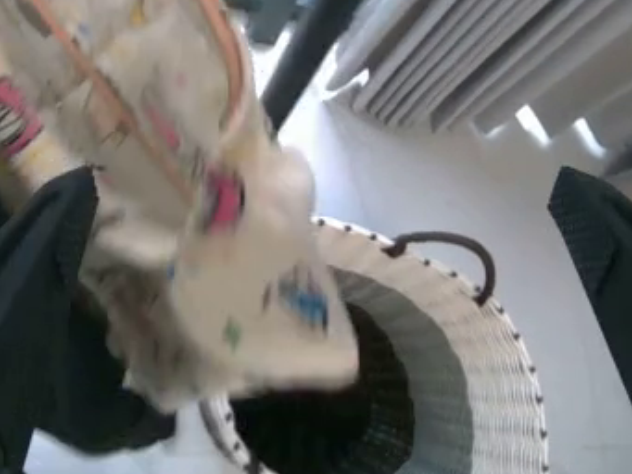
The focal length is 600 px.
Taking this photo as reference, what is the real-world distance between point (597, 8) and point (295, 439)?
36.76 inches

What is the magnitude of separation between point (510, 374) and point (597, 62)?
77.3 centimetres

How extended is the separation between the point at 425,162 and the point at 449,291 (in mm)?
642

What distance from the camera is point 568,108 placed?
1451mm

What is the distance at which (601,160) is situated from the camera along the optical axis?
63.36 inches

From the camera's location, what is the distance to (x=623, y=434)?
1.42 meters

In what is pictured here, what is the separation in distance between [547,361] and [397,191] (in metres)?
0.51

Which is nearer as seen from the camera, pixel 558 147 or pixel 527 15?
pixel 527 15

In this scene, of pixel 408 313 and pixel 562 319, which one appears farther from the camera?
pixel 562 319

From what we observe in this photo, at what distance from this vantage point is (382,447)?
3.678 ft

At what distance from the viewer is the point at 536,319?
56.10 inches

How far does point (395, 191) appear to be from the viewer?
1.40 meters

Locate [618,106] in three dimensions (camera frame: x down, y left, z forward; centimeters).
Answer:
(-31.2, -71.6, 145.2)

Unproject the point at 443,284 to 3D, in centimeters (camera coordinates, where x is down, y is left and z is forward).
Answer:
(6.4, -17.5, 84.5)

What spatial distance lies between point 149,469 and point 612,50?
1218 mm

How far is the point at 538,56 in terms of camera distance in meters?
1.18

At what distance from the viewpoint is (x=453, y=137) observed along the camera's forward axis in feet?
4.88

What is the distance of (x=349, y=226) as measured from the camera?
803 millimetres

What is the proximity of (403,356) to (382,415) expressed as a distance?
14.4cm

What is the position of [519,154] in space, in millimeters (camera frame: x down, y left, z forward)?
(-210, -514, 1543)
